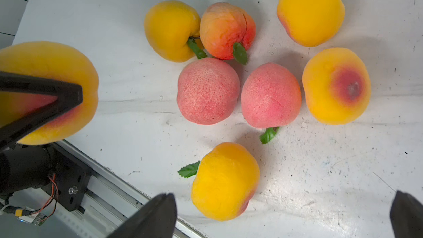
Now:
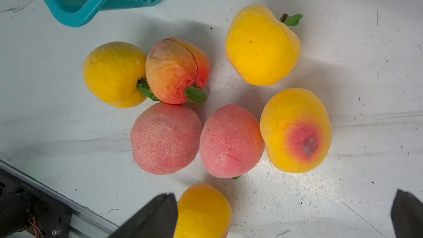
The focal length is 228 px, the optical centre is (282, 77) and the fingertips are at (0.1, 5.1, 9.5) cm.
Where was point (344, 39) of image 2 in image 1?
[382, 15]
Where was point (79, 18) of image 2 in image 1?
out of view
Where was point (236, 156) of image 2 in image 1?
[279, 101]
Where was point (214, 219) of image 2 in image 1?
[245, 169]
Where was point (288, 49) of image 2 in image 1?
[336, 8]
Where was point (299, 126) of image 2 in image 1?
[345, 70]
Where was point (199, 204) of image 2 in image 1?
[233, 154]
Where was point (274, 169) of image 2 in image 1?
[307, 132]
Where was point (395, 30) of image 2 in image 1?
out of view
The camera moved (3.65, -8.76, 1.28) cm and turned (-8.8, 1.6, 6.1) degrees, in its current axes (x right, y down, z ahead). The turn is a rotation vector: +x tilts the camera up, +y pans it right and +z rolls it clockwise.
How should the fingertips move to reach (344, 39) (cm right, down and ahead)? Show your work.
In image 1: (382, 15)
Lens distortion: small
With the camera's turn undone = (382, 15) rotated by (8.8, -1.6, -6.1) degrees = (371, -34)
Parallax in y = -34 - 39 = -73 px
Pixels from centre = -34 - 77 = -111 px
Depth = (focal length × move down - pixels from centre × move ahead) / parallax = (228 × (-8.76) - (-111) × 1.28) / (-73) = (-1997.28 - (-142.08)) / (-73) = -1855.2 / (-73) = 25.4 cm
Right of the camera ≈ 7.0 cm
Down from the camera ≈ -4.0 cm
From the fingertips = (right, down, depth) - fingertips = (7.0, -4.0, 25.4) - (0.1, 5.1, 9.5) = (6.9, -9.1, 15.9) cm
Would closing now pinch that exact spot? no
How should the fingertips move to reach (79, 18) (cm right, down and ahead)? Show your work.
In image 1: out of view, so can't triangulate
Estimated depth ≈ 22.0 cm
Right of the camera ≈ -19.6 cm
Down from the camera ≈ -5.3 cm
From the fingertips = (right, down, depth) - fingertips = (-19.6, -5.3, 22.0) - (0.1, 5.1, 9.5) = (-19.7, -10.4, 12.5) cm
Would closing now pinch that exact spot? no
